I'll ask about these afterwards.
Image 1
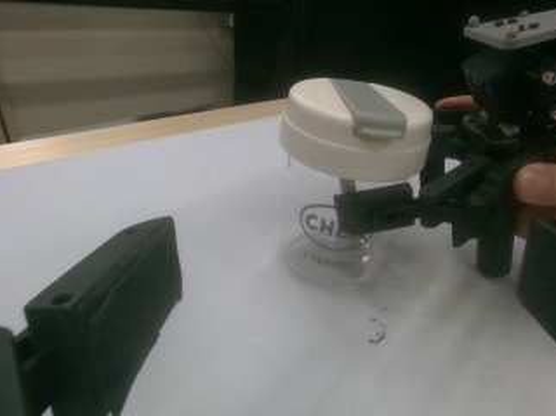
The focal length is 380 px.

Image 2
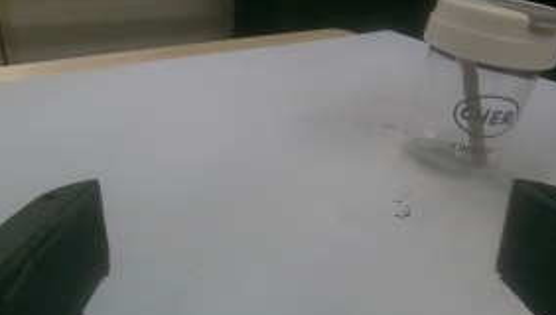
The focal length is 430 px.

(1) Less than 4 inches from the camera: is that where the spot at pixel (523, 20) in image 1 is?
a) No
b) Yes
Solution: a) No
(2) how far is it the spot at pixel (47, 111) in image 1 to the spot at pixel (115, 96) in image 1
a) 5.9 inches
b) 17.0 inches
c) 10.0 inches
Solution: c) 10.0 inches
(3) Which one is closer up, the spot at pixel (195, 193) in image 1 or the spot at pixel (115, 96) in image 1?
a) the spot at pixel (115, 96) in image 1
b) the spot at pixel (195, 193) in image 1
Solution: b) the spot at pixel (195, 193) in image 1
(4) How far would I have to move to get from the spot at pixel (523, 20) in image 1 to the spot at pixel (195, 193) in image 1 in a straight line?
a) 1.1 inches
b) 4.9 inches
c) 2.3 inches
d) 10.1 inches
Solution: d) 10.1 inches
